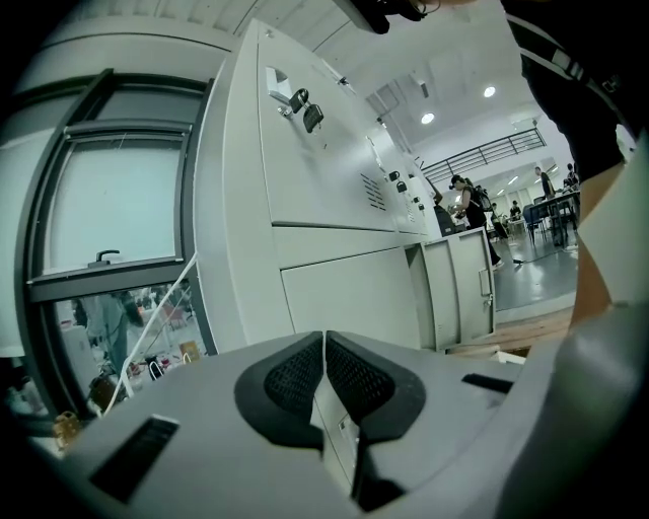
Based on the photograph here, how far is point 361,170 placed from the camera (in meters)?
0.24

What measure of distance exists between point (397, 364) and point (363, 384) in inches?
0.92

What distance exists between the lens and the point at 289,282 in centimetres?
10.1

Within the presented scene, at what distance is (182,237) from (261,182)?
79.9 cm

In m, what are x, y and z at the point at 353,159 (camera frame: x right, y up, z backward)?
(0.049, 0.165, -0.229)

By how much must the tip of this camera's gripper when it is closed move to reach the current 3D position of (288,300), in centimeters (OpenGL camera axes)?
(-3.2, 2.5, 1.2)

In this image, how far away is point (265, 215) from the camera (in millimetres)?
98

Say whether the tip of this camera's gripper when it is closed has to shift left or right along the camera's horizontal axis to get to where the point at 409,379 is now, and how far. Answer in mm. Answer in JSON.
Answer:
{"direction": "right", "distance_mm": 29}

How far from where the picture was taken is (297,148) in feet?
0.45

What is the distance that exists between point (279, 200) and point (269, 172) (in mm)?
24

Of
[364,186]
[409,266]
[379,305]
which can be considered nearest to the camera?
[379,305]

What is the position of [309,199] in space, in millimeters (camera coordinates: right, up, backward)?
(-13, 53, -132)

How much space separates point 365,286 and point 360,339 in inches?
3.29

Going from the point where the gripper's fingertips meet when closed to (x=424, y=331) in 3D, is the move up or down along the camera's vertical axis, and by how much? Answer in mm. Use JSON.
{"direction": "down", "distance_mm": 241}

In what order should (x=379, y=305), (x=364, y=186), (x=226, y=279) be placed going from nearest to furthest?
1. (x=226, y=279)
2. (x=379, y=305)
3. (x=364, y=186)

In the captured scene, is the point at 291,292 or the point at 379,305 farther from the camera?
the point at 379,305

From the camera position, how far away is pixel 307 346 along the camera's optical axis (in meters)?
0.09

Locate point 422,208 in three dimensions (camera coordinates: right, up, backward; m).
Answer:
(0.396, 0.201, -0.544)

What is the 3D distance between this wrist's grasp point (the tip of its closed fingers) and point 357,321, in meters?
0.05

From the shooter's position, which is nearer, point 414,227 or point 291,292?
point 291,292

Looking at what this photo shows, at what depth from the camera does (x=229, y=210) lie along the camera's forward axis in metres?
0.08

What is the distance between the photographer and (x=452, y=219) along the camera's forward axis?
4.441 ft

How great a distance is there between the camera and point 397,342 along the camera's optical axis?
20.7cm

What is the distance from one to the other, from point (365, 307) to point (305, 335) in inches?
3.39

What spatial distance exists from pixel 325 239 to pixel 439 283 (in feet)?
1.84

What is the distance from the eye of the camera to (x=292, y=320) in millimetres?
96

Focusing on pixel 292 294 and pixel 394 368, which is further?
pixel 292 294
